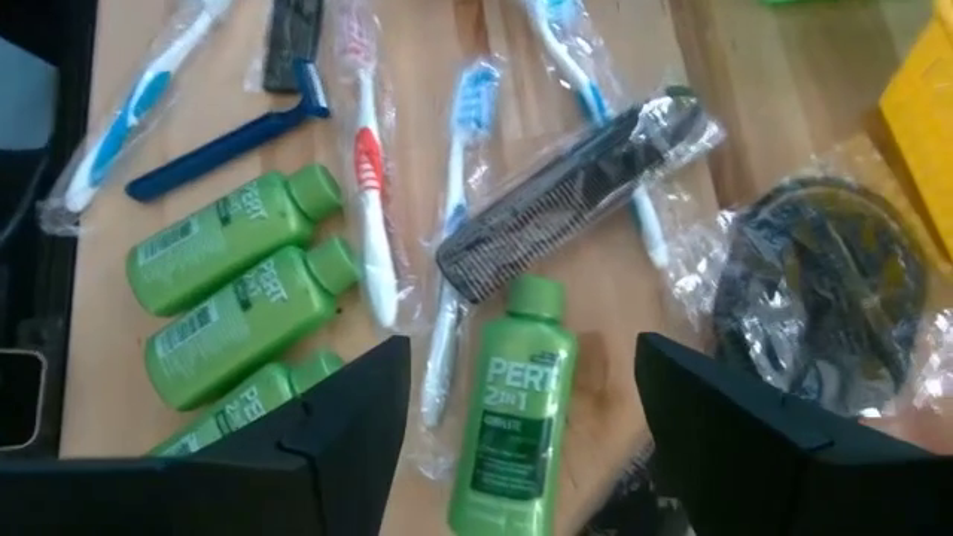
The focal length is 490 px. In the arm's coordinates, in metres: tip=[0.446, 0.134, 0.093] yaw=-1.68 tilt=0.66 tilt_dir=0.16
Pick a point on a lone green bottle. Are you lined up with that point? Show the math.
Lone green bottle: at (514, 395)
Spot straight below the gripper: (554, 371)
Offset right in the image ≈ -0.013 m
Offset up in the image ≈ -0.008 m
Image right, in the arm's axes = (cos(yaw), sin(yaw)) = (cos(-1.68), sin(-1.68)) = (-0.109, -0.994)
Image up, in the arm's axes = (-sin(yaw), cos(yaw)) = (0.994, -0.109)
Move = offset right × image right + offset up × image up = -0.013 × (-0.109, -0.994) + (-0.008) × (0.994, -0.109) = (-0.007, 0.014) m
Target = tip + move = (0.446, 0.134) + (-0.007, 0.014) = (0.439, 0.148) m
Length of the move = √((-0.007)² + 0.014²) = 0.016 m
Lined up (within 0.02 m)? 0.016 < 0.02, so yes
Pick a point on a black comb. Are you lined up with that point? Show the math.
Black comb: at (581, 179)
Spot straight below the gripper: (554, 371)
Offset right in the image ≈ 0.014 m
Offset up in the image ≈ 0.077 m
Image right, in the arm's axes = (cos(yaw), sin(yaw)) = (cos(-1.68), sin(-1.68)) = (-0.109, -0.994)
Image up, in the arm's axes = (-sin(yaw), cos(yaw)) = (0.994, -0.109)
Move = offset right × image right + offset up × image up = 0.014 × (-0.109, -0.994) + 0.077 × (0.994, -0.109) = (0.075, -0.022) m
Target = tip + move = (0.446, 0.134) + (0.075, -0.022) = (0.521, 0.112) m
Length of the move = √(0.075² + (-0.022)²) = 0.078 m
Lined up (within 0.02 m)? 0.078 ≥ 0.02, so no
